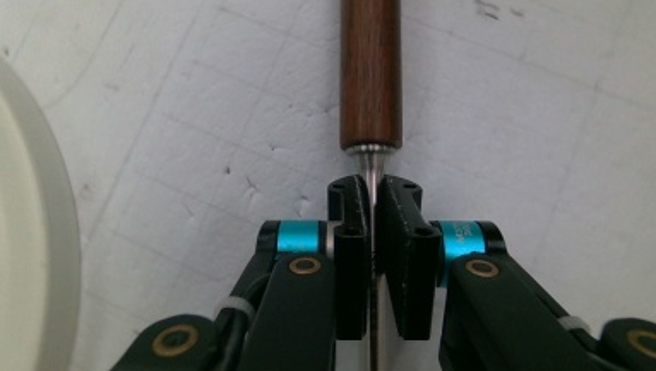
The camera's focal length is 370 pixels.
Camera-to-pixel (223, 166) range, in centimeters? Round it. 11 centimeters.
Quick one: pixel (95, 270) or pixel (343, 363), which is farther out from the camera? Pixel (95, 270).
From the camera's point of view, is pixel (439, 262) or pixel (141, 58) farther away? Pixel (141, 58).
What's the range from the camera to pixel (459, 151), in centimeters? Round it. 11 centimeters.
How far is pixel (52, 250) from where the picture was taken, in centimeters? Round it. 11 centimeters.
